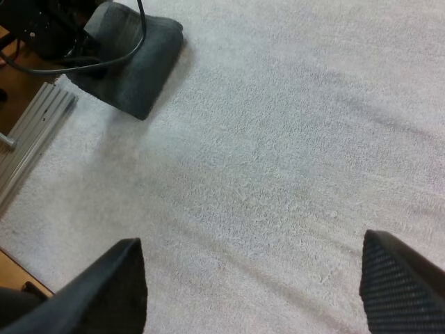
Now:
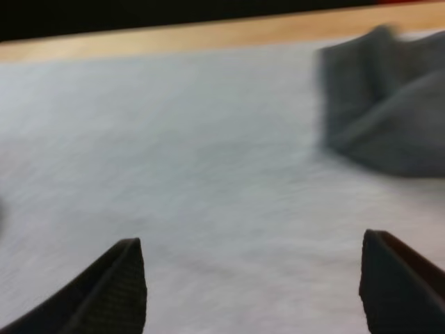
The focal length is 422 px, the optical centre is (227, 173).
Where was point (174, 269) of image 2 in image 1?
[360, 124]
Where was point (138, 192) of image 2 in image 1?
[333, 51]
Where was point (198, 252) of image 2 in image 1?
[389, 115]
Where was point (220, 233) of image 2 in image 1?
[416, 101]
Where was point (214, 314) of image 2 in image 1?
[396, 168]
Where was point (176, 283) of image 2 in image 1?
[360, 136]
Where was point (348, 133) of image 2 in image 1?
out of view
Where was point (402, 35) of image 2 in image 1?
out of view
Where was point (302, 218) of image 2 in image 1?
out of view
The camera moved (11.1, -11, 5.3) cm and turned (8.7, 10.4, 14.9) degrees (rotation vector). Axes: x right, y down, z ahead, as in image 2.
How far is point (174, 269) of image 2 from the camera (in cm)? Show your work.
Match in image 1: (360, 124)
Lens distortion: small
Without the rotation = (360, 124) rotated by (-8.7, -10.4, -14.9) degrees = (271, 167)
Shift in y = 167 - 269 = -102 px
Pixels from centre = 167 - 173 = -6 px
Depth = (focal length * move down - pixels from centre * move ahead) / shift = (422 * (-11) - (-6) * 5.3) / (-102) = (-4642 - (-31.8)) / (-102) = -4610.2 / (-102) = 45.2 cm
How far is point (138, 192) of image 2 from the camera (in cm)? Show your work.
Match in image 1: (333, 51)
Lens distortion: small
Without the rotation = (333, 51) rotated by (-8.7, -10.4, -14.9) degrees = (228, 107)
Shift in x = 228 - 138 = 90 px
Pixels from centre = 228 - 227 = 1 px
Depth = (focal length * move right - pixels from centre * move ahead) / shift = (422 * 11.1 - 1 * 5.3) / 90 = (4684.2 - 5.3) / 90 = 4678.9 / 90 = 52.0 cm
